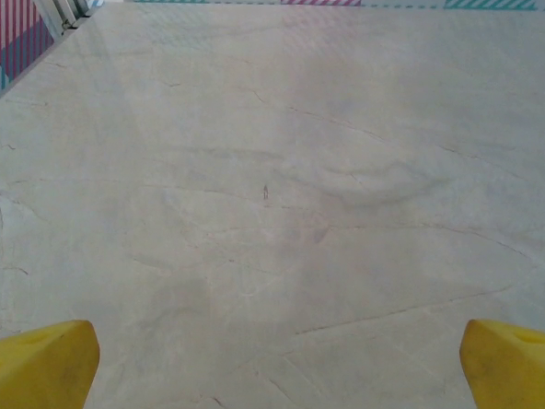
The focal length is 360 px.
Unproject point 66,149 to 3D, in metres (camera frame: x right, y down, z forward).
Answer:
(-0.135, -0.036, 0.236)

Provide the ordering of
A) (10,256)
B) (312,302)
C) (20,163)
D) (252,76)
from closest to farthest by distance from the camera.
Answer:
(312,302), (10,256), (20,163), (252,76)

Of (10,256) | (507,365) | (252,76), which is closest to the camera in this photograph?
(507,365)

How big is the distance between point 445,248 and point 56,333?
163mm

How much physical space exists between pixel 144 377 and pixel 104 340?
0.026m

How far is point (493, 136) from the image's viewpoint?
0.745 feet

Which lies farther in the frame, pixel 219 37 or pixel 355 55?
pixel 219 37

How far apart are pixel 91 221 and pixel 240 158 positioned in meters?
0.091

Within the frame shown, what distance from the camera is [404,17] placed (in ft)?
1.133

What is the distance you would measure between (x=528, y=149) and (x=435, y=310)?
133 millimetres

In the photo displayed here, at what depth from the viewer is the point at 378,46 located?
0.309m

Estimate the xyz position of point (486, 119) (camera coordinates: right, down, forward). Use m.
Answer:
(0.143, -0.057, 0.238)

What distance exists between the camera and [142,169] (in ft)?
0.726

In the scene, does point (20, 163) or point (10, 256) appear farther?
point (20, 163)

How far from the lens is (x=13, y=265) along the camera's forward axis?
0.590ft

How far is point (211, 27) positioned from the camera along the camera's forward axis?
1.136 feet

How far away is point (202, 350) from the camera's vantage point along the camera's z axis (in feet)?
0.489

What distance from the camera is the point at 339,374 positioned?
0.141 meters

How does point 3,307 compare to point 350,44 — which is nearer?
point 3,307

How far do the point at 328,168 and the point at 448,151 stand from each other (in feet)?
0.250

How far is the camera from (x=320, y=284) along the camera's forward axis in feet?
0.545

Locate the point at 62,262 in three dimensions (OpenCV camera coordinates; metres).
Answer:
(-0.105, 0.029, 0.179)

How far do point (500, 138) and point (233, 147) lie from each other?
0.555ft
